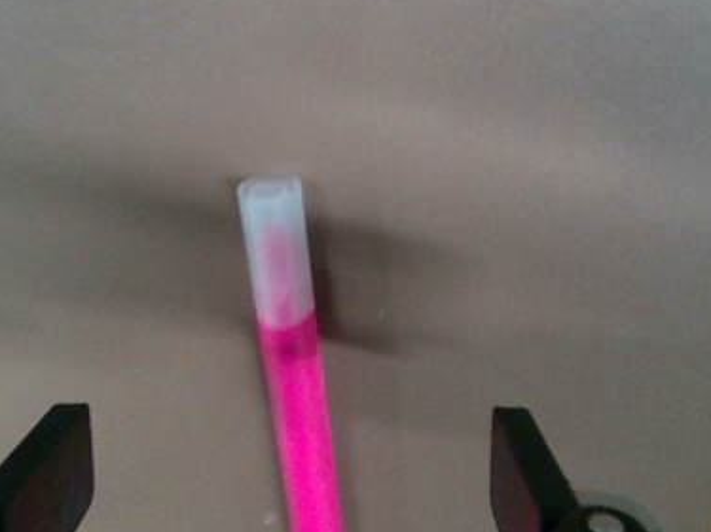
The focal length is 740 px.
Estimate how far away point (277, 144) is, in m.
0.177
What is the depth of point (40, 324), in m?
0.206
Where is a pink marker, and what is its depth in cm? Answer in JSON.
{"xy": [270, 201], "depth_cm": 17.8}
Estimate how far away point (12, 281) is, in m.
0.201
